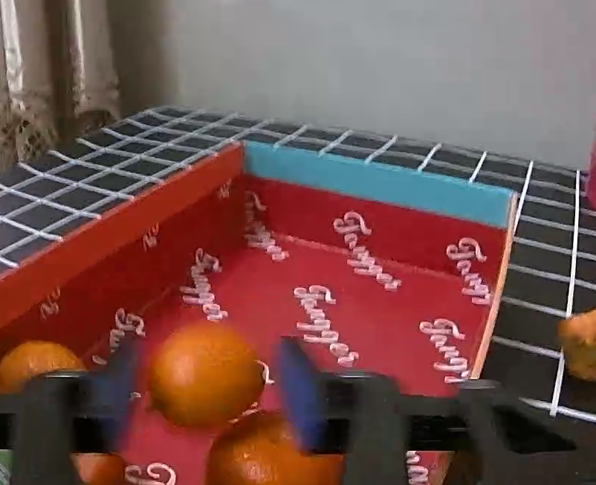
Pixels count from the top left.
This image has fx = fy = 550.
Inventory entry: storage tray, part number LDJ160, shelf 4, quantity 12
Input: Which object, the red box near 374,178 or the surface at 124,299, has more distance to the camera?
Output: I'd go with the red box near 374,178.
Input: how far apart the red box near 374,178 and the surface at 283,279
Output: Close to 75 millimeters.
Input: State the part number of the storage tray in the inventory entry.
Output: LDJ160
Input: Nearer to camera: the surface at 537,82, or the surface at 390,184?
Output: Looks like the surface at 390,184.
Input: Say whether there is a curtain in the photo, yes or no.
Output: Yes, at the upper left.
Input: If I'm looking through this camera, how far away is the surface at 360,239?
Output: About 323 millimeters from the camera.
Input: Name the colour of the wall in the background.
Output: The wall in the background is grey.
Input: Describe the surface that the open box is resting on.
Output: The box is resting on a dark surface with a grid of white lines.
